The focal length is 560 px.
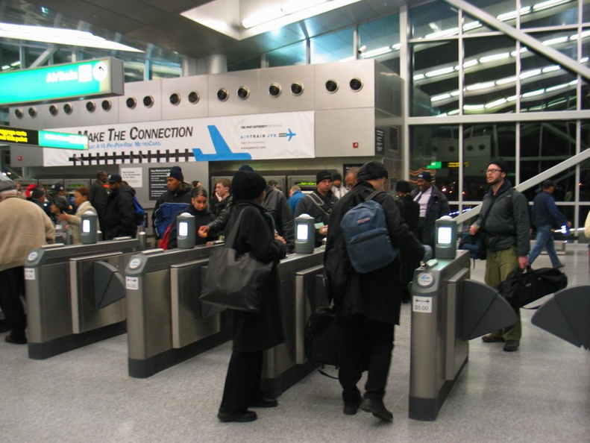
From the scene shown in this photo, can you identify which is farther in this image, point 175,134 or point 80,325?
point 175,134

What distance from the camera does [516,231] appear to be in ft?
15.4

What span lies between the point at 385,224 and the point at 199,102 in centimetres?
997

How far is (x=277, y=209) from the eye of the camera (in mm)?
5547

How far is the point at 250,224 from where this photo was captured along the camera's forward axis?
3.30 meters

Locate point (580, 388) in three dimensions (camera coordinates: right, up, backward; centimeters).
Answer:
(202, -118, -395)

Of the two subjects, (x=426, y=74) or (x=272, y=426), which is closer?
(x=272, y=426)

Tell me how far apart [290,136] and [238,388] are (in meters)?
8.60

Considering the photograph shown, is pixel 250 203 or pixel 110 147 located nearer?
pixel 250 203

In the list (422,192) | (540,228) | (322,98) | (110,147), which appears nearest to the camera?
(422,192)

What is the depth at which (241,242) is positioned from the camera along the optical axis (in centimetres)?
333

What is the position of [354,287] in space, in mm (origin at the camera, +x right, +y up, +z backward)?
(353, -390, -3305)

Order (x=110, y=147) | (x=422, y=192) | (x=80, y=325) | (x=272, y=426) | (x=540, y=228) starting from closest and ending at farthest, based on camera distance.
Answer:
(x=272, y=426) < (x=80, y=325) < (x=422, y=192) < (x=540, y=228) < (x=110, y=147)

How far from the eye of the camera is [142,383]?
4.13m

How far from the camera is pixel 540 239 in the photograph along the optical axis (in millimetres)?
8867

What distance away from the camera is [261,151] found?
38.6 feet

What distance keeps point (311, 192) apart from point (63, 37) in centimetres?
1028

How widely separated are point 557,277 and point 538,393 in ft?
2.81

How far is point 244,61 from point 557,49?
24.5 feet

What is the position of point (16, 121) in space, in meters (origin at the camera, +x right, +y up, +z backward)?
(-7.76, 2.79, -15.55)

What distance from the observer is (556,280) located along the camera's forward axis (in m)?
4.09

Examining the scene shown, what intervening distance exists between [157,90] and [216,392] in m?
10.3

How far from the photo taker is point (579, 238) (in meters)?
12.8
